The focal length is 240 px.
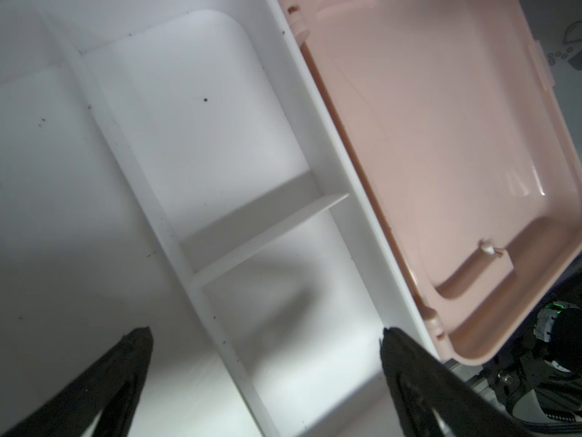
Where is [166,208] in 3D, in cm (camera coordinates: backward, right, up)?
(-10.7, -5.8, 0.4)

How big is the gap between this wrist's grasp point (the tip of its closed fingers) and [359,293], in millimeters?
67

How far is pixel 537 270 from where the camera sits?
0.511 ft

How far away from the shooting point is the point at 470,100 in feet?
0.514

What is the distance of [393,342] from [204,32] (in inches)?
5.91

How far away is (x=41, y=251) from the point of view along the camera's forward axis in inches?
3.74

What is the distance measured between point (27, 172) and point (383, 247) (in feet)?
0.520

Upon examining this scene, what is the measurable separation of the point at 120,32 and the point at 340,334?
0.179 m

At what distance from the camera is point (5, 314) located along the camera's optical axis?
95 millimetres

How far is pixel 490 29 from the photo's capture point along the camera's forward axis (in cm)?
15.7

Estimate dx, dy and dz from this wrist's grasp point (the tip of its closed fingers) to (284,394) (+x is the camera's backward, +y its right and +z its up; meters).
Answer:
(-0.045, 0.005, -0.046)

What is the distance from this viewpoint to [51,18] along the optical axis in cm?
8.1

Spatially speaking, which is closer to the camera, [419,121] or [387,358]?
[387,358]

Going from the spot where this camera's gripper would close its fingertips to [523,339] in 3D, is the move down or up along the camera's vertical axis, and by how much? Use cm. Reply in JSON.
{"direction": "down", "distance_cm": 8.0}

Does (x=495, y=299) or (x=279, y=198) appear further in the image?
(x=495, y=299)

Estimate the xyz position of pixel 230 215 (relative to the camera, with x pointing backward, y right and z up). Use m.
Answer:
(-0.117, -0.030, 0.002)

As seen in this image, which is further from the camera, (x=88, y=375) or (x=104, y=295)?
(x=104, y=295)

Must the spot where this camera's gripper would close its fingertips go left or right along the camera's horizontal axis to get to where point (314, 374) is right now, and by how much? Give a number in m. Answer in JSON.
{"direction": "right", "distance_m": 0.022}

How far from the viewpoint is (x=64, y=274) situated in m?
0.099

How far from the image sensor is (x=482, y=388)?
296 millimetres

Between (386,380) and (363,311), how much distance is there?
1.82 inches

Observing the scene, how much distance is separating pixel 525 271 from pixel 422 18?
14.8 cm

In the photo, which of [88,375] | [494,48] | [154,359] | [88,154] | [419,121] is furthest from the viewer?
[494,48]

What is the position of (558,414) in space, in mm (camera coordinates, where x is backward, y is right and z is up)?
(-303, 286, -198)

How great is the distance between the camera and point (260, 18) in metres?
0.102

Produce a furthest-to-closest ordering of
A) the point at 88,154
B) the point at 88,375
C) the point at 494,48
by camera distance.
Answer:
the point at 494,48 > the point at 88,154 > the point at 88,375

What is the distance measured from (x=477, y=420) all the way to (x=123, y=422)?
0.335ft
